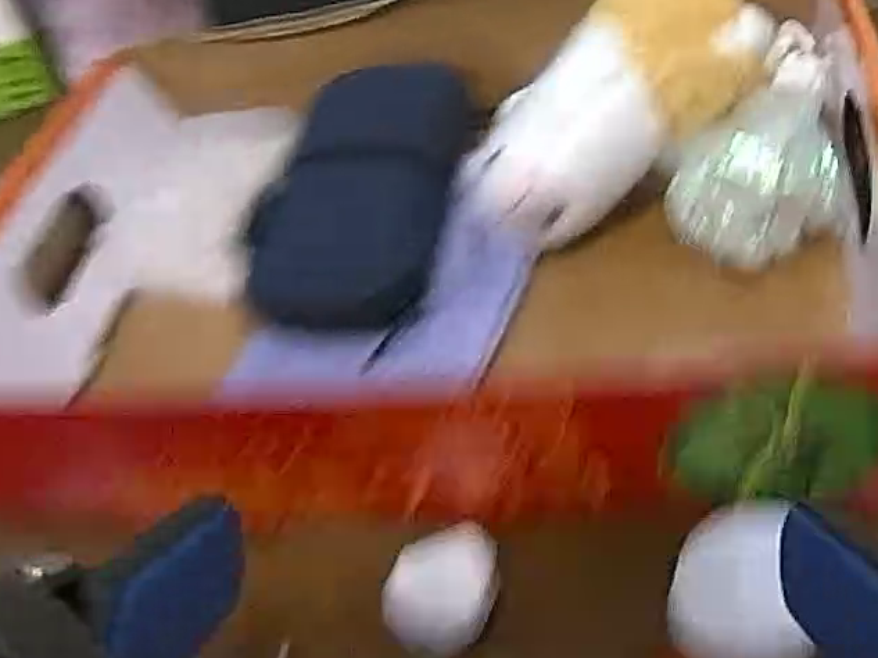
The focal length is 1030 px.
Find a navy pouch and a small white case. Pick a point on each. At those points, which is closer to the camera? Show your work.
Navy pouch: pixel (358, 199), depth ≈ 36.7 cm
Small white case: pixel (439, 589), depth ≈ 25.6 cm
Comparison: 25.6 < 36.7
Answer: small white case
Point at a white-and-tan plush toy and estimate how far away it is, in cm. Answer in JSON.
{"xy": [612, 100], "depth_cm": 32.8}
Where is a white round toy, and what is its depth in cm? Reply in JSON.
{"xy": [735, 594], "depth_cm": 22.1}
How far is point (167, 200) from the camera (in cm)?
41.1
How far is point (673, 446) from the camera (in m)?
0.246
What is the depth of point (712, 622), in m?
0.220
